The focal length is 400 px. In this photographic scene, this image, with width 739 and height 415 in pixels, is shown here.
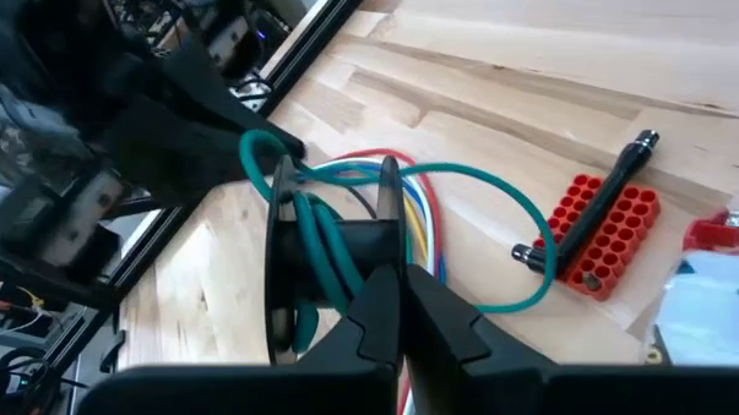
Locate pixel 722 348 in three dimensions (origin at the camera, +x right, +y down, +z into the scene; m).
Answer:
(0.096, 0.038, 0.109)

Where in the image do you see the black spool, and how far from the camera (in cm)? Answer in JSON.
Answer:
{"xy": [371, 243], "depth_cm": 11.3}

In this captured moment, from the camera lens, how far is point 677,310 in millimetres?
120

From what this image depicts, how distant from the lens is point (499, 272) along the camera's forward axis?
0.855 feet

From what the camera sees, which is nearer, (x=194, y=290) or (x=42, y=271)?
(x=42, y=271)

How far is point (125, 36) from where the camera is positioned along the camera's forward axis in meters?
0.196

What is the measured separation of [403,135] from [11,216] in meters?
0.308

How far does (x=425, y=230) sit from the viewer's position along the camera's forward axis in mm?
316

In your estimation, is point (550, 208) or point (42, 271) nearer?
point (42, 271)

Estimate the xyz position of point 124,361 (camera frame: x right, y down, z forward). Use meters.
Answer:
(-0.339, 0.214, 0.542)

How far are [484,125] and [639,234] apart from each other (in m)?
0.155

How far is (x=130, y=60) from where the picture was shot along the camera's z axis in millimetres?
190

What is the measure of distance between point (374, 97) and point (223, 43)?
252 millimetres

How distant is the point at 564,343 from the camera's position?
21.6cm

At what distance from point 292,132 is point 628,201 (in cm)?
43.5

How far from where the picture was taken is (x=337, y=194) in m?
0.417

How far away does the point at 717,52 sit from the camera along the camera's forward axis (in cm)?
24.0

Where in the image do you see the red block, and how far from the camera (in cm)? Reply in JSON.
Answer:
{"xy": [606, 238], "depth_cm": 21.5}

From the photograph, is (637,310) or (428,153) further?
(428,153)

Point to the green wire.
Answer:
(306, 238)
